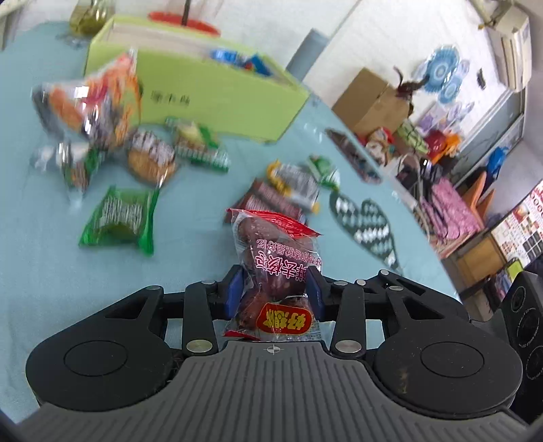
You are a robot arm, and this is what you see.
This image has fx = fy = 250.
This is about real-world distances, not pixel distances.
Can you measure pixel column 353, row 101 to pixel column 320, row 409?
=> 102.9 cm
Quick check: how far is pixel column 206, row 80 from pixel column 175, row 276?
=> 20.5 cm
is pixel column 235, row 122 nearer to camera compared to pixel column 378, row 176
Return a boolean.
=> true
